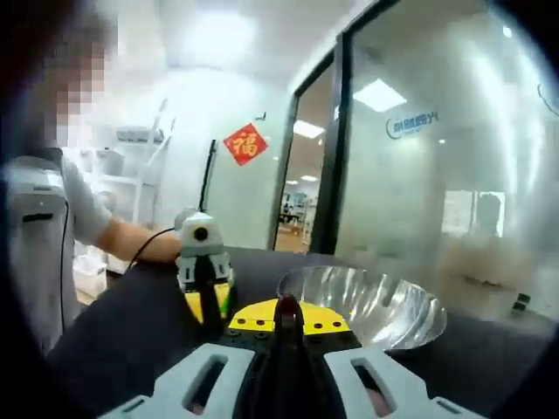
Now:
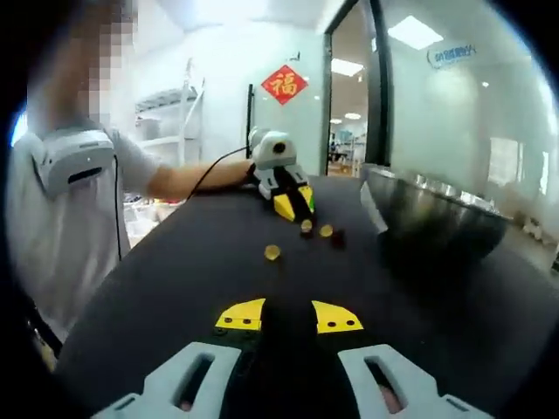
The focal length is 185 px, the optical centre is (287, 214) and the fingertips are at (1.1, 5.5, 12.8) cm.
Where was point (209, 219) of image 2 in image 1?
[143, 300]
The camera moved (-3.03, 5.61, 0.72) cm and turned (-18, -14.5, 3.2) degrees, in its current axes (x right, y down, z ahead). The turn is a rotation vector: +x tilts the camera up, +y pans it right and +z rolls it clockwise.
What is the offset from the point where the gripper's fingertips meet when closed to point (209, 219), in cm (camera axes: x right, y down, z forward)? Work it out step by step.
Match in image 1: (143, 300)
Lens distortion: too large to triangulate
Depth: about 26.2 cm
Right of the camera: about -11.9 cm
Down from the camera: about 0.8 cm
Offset = (right, down, depth) - fingertips = (-11.9, 0.8, 26.2) - (1.1, 5.5, 12.8) = (-13.0, -4.7, 13.4) cm
Between the fingers? no
